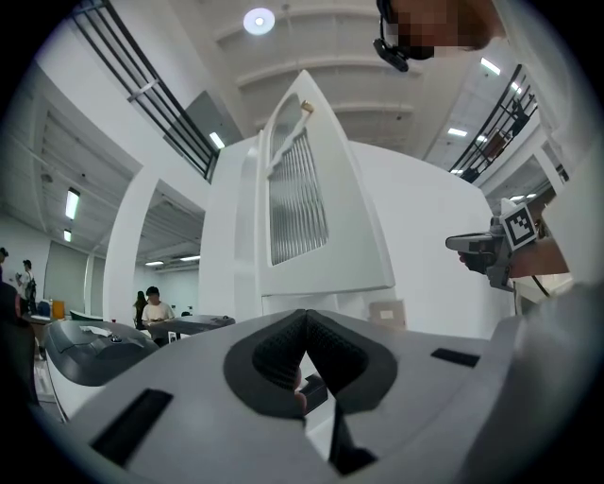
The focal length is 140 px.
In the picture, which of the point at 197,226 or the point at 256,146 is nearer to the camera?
the point at 256,146

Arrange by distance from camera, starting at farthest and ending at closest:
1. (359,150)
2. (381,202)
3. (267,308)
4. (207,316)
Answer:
(359,150), (381,202), (207,316), (267,308)

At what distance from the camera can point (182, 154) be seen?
4.894 feet

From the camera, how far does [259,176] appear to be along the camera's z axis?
0.425 m

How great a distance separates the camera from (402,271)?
952mm

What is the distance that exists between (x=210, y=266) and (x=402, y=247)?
1941 millimetres

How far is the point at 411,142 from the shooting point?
4.292 metres

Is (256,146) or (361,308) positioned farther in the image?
(361,308)

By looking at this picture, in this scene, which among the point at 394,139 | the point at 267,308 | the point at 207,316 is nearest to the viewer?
the point at 267,308

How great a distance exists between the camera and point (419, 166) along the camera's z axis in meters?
1.389

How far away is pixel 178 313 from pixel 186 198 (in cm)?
510.6

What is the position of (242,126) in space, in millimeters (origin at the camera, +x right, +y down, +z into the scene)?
(-1667, -3079, 3091)

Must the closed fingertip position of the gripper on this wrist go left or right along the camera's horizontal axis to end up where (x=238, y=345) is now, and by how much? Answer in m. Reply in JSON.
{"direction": "left", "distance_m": 0.042}

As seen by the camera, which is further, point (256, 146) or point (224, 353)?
point (256, 146)

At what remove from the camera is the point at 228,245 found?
1.495 metres

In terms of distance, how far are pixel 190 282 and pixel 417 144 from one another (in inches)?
403.41

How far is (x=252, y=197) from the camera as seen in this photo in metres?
0.425

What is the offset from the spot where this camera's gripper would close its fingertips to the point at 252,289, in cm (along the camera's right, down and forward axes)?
(-14.0, 7.6, 23.7)

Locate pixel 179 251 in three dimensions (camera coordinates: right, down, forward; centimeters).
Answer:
(-381.5, 37.8, 358.3)

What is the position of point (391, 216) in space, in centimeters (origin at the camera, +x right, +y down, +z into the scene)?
(77.2, -20.9, 113.6)

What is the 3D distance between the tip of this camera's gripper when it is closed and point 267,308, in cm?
27.7

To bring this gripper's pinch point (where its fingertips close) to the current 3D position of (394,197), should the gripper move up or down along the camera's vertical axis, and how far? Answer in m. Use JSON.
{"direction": "up", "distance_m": 0.465}

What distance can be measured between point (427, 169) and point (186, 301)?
7.014 m

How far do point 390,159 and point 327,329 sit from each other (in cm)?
204.9

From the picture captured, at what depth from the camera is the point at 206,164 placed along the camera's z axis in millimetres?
2004

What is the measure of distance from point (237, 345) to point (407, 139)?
7.305 m

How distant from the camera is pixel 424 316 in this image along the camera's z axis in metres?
0.817
